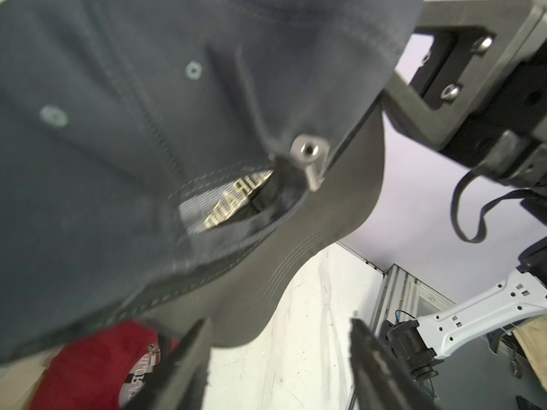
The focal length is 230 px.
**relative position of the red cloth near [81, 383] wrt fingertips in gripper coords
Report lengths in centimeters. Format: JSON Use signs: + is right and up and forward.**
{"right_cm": -28.9, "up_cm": -27.9, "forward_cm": 12.2}

